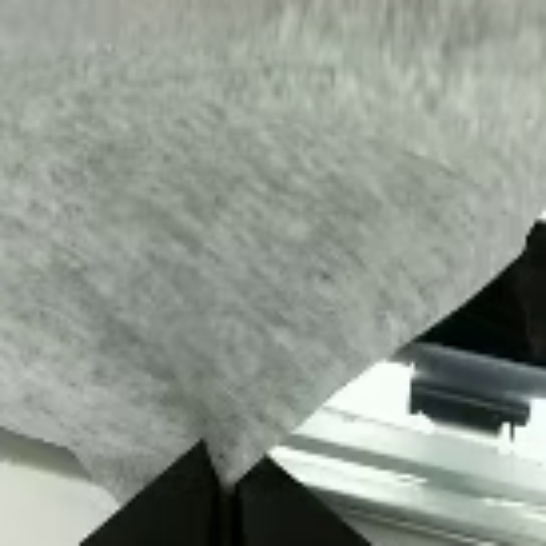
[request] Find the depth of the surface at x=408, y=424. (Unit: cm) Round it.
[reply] 27 cm
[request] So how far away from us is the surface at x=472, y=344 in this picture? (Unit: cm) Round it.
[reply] 25 cm
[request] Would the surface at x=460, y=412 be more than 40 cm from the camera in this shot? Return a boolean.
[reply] false
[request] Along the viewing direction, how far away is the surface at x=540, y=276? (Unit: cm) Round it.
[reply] 24 cm
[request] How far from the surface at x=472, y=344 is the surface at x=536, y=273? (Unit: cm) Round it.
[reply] 3 cm
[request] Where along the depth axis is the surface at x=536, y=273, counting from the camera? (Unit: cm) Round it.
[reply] 24 cm
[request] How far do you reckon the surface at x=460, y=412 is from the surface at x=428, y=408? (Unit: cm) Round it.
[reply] 1 cm
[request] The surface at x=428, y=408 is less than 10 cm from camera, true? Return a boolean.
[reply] false
